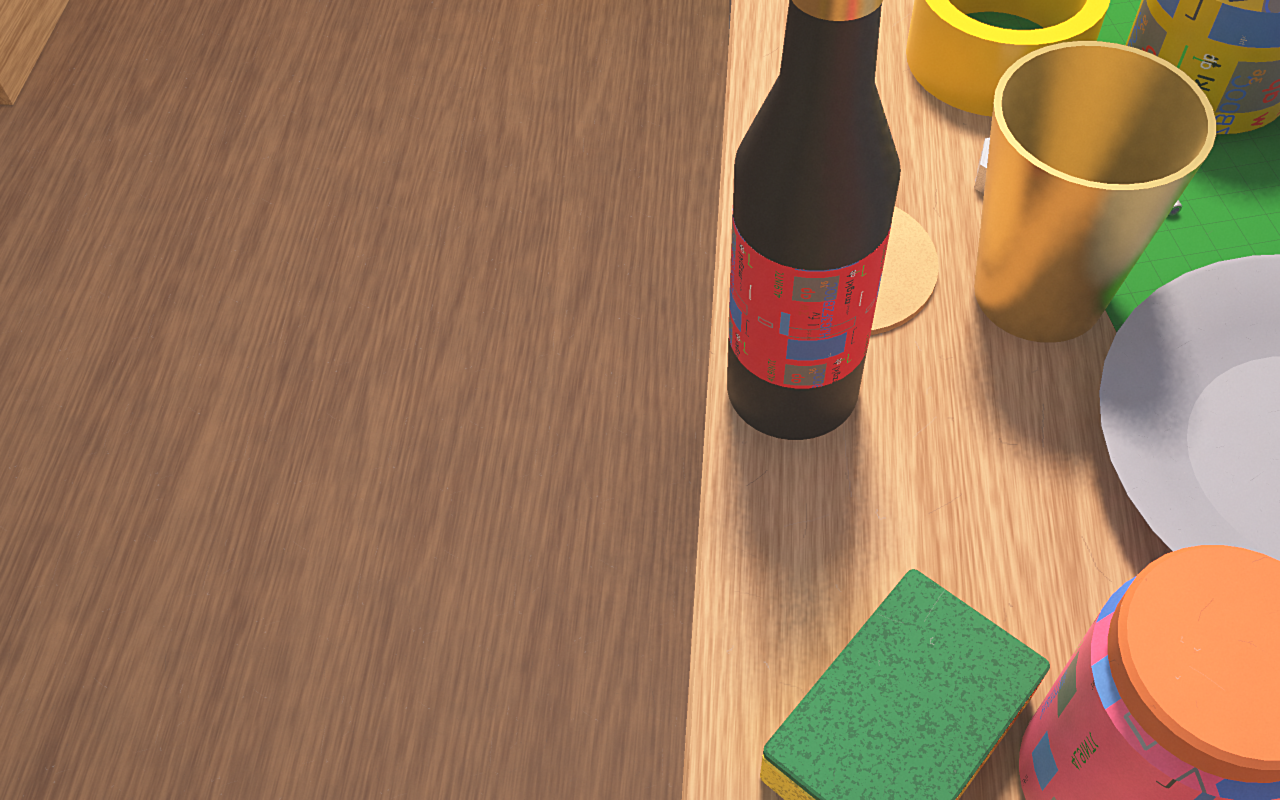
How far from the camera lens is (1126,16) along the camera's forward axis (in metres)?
0.692

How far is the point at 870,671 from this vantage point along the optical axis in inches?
17.55

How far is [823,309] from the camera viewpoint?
0.466 metres

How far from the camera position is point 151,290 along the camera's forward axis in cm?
180.8

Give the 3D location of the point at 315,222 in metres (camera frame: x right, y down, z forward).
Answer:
(-0.496, -0.271, 1.873)

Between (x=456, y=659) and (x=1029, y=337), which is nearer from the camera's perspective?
(x=1029, y=337)

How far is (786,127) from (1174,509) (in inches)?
9.15

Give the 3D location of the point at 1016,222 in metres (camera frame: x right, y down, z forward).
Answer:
(0.156, -0.074, 0.508)

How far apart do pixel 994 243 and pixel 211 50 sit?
74.35 inches

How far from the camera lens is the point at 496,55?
6.807 ft

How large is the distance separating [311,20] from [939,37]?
1746 mm

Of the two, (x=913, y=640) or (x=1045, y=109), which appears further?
(x=1045, y=109)

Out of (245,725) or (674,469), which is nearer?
(245,725)

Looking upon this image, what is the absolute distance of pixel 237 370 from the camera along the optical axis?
5.639 feet

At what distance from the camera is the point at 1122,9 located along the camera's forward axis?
69.5 centimetres

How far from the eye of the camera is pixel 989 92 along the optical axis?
0.638 m

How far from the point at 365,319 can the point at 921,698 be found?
1430 millimetres
